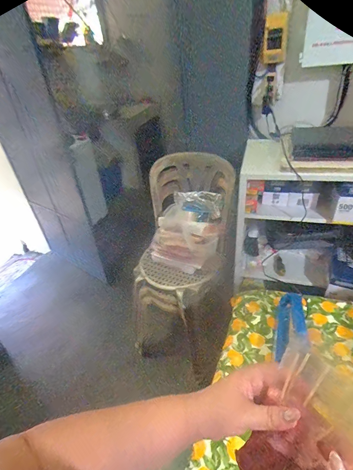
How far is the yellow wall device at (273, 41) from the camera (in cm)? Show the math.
Edges: (277, 12), (272, 64)
Actual span ≈ 18.5 cm
Span in the image = √((277 − 272)² + (64 − 12)²) = 52 px
Focal length ≈ 270 px
Distance = focal length × actual span / span in the image = 270 × 18.5 / 52 = 96.1 cm
